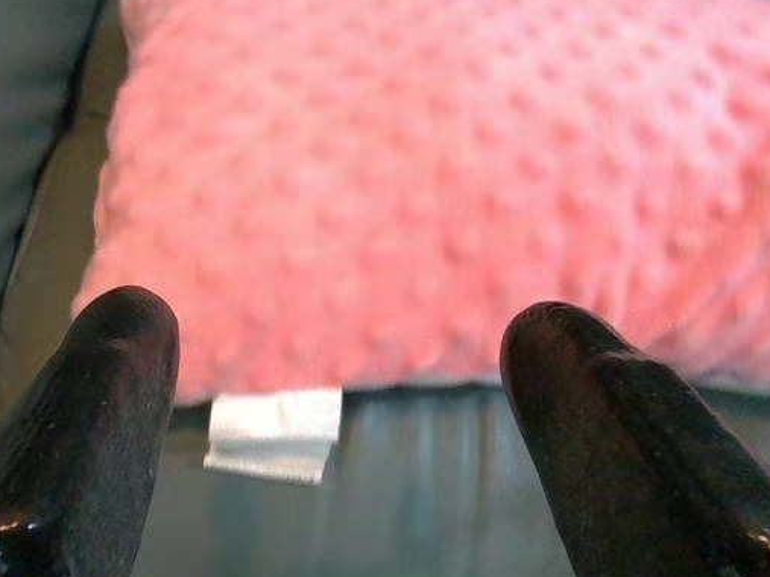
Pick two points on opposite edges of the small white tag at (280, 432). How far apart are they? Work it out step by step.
Real span ≈ 4.5 cm
Edges: (208, 425), (337, 438)
Span in the image = √((337 - 208)² + (438 - 425)²) = 130 px
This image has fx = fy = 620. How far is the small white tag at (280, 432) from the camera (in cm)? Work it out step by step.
Distance = focal length × real span / span in the image = 620 × 4.5 / 130 = 21.5 cm
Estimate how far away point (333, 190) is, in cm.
21.3
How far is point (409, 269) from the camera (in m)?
0.207
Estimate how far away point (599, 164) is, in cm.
21.5
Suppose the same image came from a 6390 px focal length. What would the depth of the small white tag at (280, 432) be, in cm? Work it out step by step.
Distance = focal length × real span / span in the image = 6390 × 4.5 / 130 = 221.2 cm
